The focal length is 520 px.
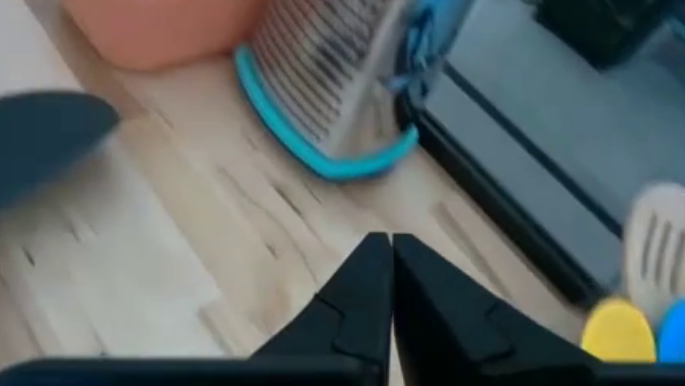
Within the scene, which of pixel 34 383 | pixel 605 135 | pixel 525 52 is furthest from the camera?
pixel 525 52

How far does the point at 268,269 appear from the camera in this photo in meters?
0.345

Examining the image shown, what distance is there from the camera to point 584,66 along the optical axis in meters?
2.558

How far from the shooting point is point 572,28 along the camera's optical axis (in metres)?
2.598

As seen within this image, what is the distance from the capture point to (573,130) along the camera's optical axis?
2.170m

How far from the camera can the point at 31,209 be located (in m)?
0.314

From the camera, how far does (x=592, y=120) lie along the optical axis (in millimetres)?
2267

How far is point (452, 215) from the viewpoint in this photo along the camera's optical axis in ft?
1.407

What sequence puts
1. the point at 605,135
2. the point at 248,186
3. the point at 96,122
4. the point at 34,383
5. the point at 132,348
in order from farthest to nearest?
the point at 605,135 > the point at 248,186 > the point at 96,122 > the point at 132,348 > the point at 34,383

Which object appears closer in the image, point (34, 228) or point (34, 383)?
point (34, 383)

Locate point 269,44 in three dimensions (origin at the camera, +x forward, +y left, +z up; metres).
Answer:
(0.390, 0.055, 0.113)

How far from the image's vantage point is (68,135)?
12.57 inches

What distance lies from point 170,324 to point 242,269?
0.056 m

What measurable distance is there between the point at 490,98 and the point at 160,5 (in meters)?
1.920

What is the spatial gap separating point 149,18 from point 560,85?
2.336m

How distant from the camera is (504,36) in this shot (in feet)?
8.084

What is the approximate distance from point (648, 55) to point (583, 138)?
1.164 meters

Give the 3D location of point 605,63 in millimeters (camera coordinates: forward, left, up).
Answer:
(2550, -1312, 646)

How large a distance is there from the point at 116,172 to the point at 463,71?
78.63 inches

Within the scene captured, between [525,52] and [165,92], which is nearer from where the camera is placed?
[165,92]

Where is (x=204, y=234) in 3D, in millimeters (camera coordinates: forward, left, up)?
(344, 91, -27)

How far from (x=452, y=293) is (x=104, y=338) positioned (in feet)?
0.866

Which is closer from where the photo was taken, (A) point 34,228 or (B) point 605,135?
(A) point 34,228
